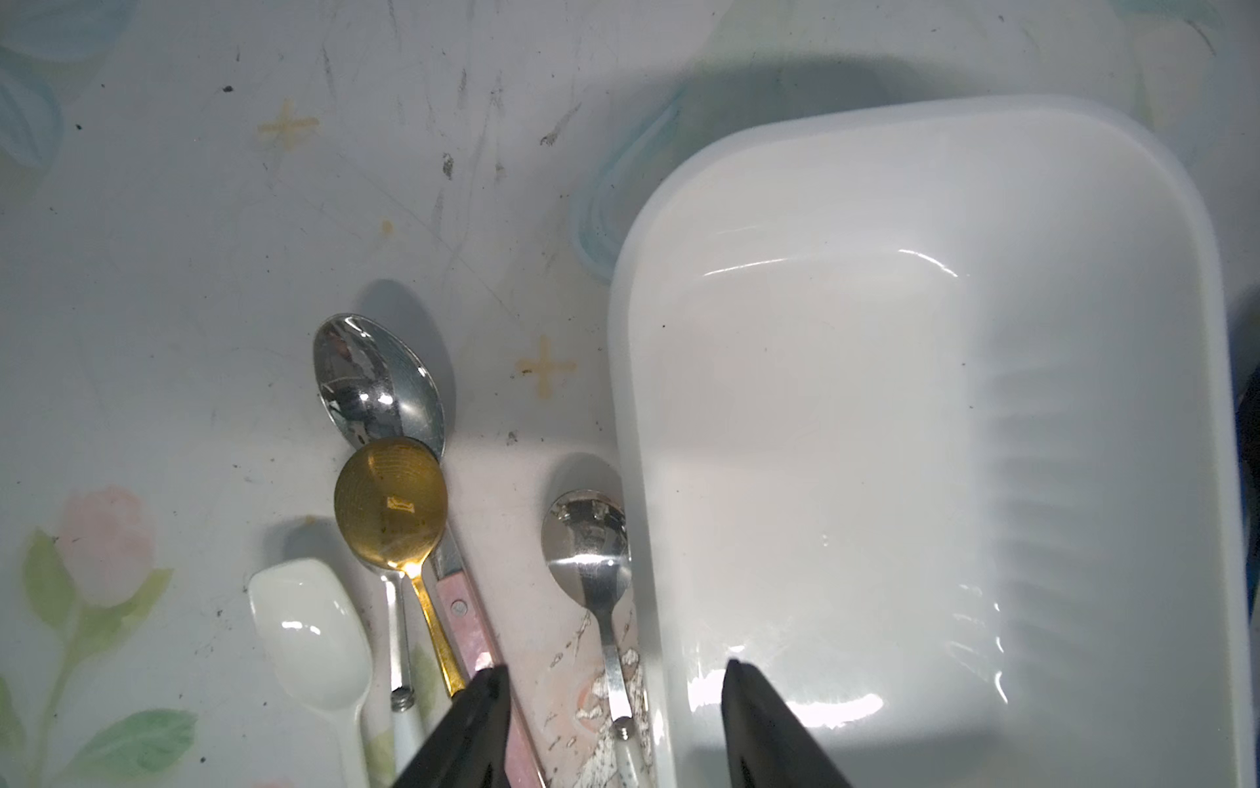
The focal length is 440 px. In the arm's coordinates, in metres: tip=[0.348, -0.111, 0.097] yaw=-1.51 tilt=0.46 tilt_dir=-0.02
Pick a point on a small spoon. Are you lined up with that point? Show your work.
Small spoon: at (591, 540)
Spot straight below the gripper: (612, 558)
Gap right in the picture ≈ -0.008 m
Gap up in the picture ≈ 0.007 m
Picture right, in the arm's axes = (cos(yaw), sin(yaw)) = (cos(-1.51), sin(-1.51)) = (0.061, -0.998)
Picture up, in the arm's axes = (-sin(yaw), cos(yaw)) = (0.998, 0.061)
Move = gap right * picture right + gap up * picture up = -0.008 * (0.061, -0.998) + 0.007 * (0.998, 0.061) = (0.006, 0.008) m
Target = tip + move = (0.348, -0.111) + (0.006, 0.008) = (0.354, -0.103) m
Distance to move = sqrt(0.006^2 + 0.008^2) = 0.010 m
Lined up (within 0.02 m)? 0.010 < 0.02, so yes
